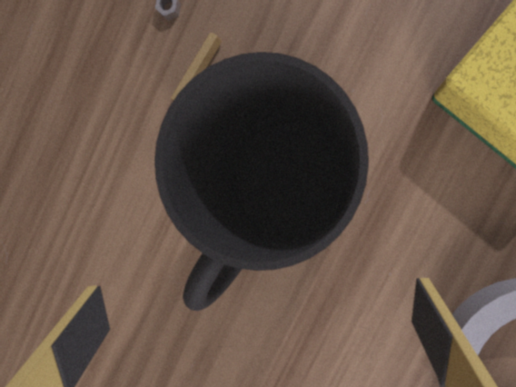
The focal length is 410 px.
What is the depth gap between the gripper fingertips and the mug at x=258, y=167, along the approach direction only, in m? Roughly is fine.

The mug at x=258, y=167 is 0.12 m ahead.

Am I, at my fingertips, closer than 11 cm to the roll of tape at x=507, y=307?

no

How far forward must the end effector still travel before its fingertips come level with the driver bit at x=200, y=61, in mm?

146 mm more.

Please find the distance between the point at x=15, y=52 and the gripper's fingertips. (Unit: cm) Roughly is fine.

Close to 26 cm.

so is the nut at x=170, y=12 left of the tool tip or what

yes

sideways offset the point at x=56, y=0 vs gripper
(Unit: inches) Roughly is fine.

Roughly 5 in left for the point at x=56, y=0.

